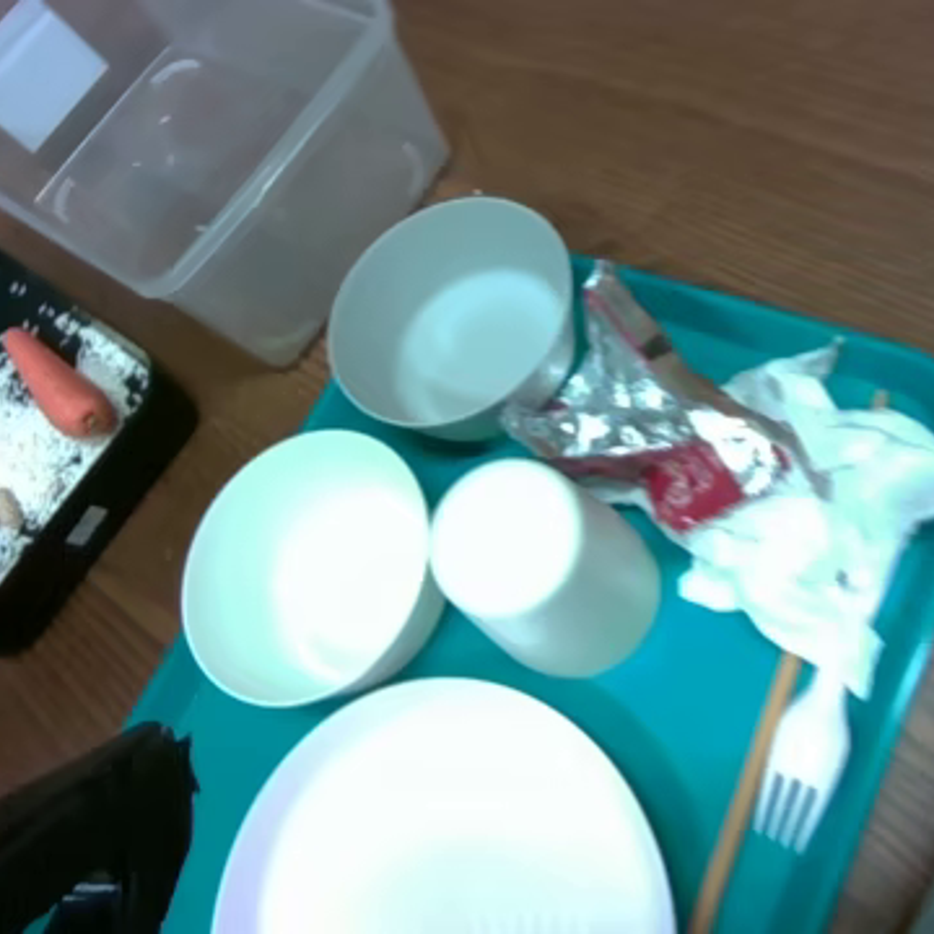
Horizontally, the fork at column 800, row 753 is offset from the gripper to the right.
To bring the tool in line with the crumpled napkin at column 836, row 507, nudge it right.
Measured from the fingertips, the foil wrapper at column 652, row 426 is 23cm away.
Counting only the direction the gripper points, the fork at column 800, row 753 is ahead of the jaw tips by 16cm.
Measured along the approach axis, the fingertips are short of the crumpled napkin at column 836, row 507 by 21cm.
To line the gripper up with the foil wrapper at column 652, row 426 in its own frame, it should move 3cm to the right and 5cm down.
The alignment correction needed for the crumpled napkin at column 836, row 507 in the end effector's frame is 9cm to the right and 7cm down.
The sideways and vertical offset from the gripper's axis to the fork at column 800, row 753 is 8cm to the right and 15cm down.
